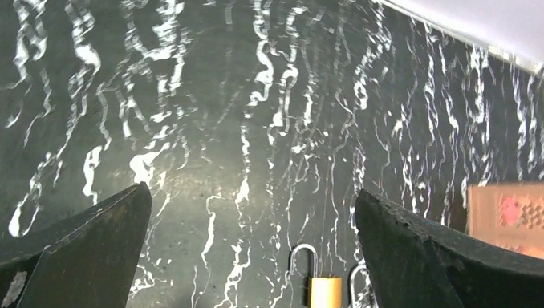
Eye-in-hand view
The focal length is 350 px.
- range to the surface at (297, 107): 49 centimetres
- nearest to cam (the surface at (30, 273)|the surface at (176, 117)): the surface at (30, 273)
- foreground pick, the surface at (168, 76) vs the surface at (500, 230): the surface at (168, 76)
- viewer distance to the surface at (69, 13): 37 centimetres
- the surface at (218, 188) z-depth: 42 centimetres
- line length the surface at (297, 107) to the surface at (168, 76): 18 centimetres
